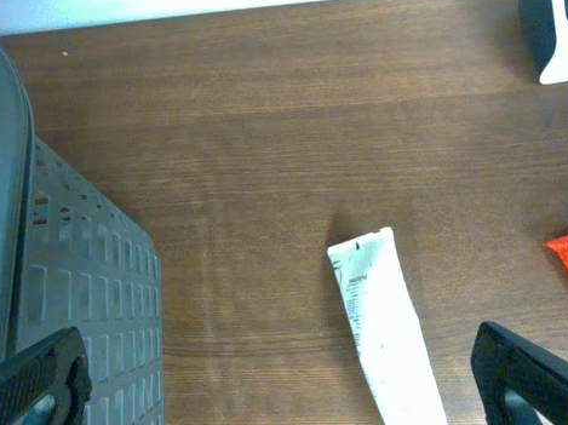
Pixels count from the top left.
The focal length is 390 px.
> Measure the sideways offset of the grey basket at 27,262 from the jaws. Use centimetres. Tell me briefly.
9.7 cm to the left, approximately.
> How much more must the gripper move forward for its fingers to be level with the grey basket at 27,262? Use centimetres. Tell me briefly.
Around 5.4 cm to go.
